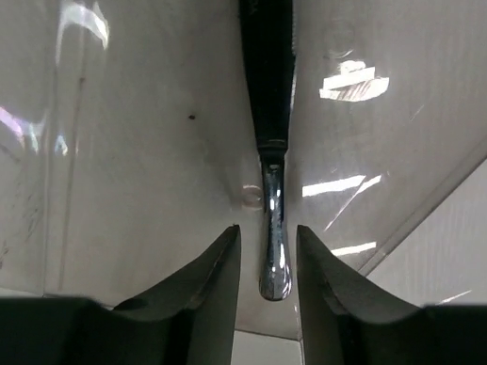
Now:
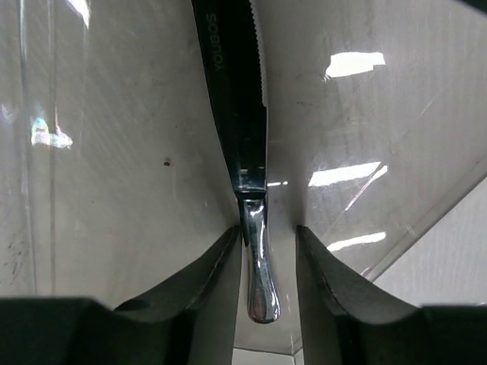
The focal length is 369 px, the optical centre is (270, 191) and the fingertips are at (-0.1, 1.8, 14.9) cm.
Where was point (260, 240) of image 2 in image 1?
[276, 206]
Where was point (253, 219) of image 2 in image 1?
[271, 181]
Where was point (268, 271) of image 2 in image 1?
[282, 239]
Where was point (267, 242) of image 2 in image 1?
[283, 210]
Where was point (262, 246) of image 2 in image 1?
[278, 213]
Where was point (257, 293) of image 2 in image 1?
[270, 265]
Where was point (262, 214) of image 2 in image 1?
[279, 180]
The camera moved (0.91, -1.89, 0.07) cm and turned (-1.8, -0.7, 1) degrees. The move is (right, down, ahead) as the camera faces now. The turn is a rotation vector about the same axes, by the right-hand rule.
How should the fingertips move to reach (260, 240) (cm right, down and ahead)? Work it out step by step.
Match in image 1: (276, 206)
Lens distortion: small
Without the rotation = (276, 206) rotated by (1.8, 0.7, -1) degrees = (281, 194)
Shift in y = 194 - 240 = -46 px
Pixels from centre = 194 - 191 = 3 px
Depth = (focal length * move down - pixels from centre * move ahead) / shift = (369 * (-1.89) - 3 * 0.07) / (-46) = (-697.41 - 0.21) / (-46) = -697.62 / (-46) = 15.2 cm
Right of the camera = (x - centre x) * depth / focal length = (260 - 270) * 15.2 / 369 = -0.4 cm
Down from the camera = (y - centre y) * depth / focal length = (240 - 191) * 15.2 / 369 = 2.0 cm
From the fingertips = (right, down, depth) - fingertips = (-0.4, 2.0, 15.2) - (-0.1, 1.8, 14.9) = (-0.3, 0.2, 0.3) cm
Between the fingers? yes
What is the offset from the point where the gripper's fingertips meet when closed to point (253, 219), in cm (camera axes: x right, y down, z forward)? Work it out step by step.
Match in image 1: (271, 181)
Lens distortion: small
Without the rotation = (271, 181) rotated by (1.8, 0.7, -1) degrees = (275, 169)
Shift in y = 169 - 219 = -50 px
Pixels from centre = 169 - 191 = -22 px
Depth = (focal length * move down - pixels from centre * move ahead) / shift = (369 * (-1.89) - (-22) * 0.07) / (-50) = (-697.41 - (-1.54)) / (-50) = -695.87 / (-50) = 13.9 cm
Right of the camera = (x - centre x) * depth / focal length = (253 - 270) * 13.9 / 369 = -0.6 cm
Down from the camera = (y - centre y) * depth / focal length = (219 - 191) * 13.9 / 369 = 1.1 cm
From the fingertips = (right, down, depth) - fingertips = (-0.6, 1.1, 13.9) - (-0.1, 1.8, 14.9) = (-0.5, -0.7, -1.0) cm
Between the fingers? maybe
